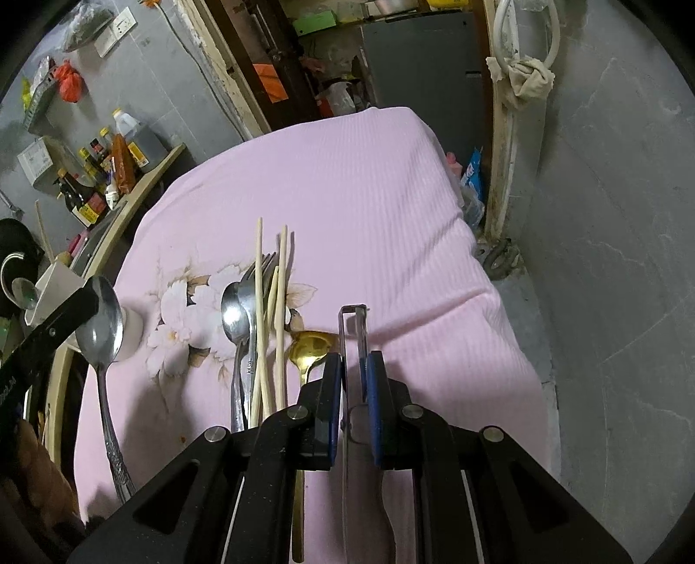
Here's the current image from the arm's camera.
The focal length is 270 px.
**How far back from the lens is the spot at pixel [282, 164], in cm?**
29.2 centimeters

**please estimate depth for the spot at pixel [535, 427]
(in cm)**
10.5 centimeters

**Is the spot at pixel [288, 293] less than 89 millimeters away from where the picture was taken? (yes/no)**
No

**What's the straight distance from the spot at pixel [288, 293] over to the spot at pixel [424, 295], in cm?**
9.5 centimeters

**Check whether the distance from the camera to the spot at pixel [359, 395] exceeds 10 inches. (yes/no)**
No

